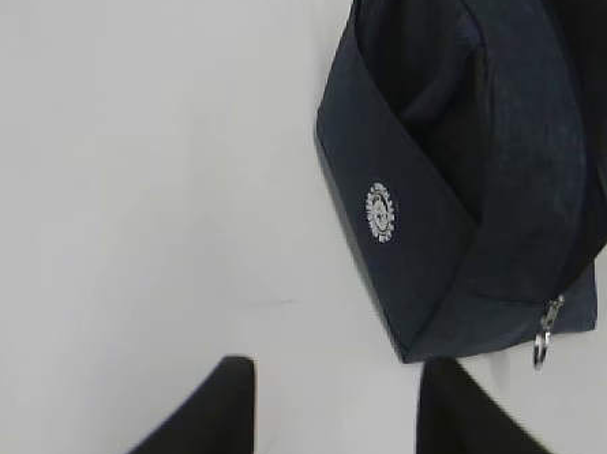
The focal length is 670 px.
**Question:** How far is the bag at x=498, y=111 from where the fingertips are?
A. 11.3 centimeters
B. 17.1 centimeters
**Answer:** B. 17.1 centimeters

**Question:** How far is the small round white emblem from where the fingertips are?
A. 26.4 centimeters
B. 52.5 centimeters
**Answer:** A. 26.4 centimeters

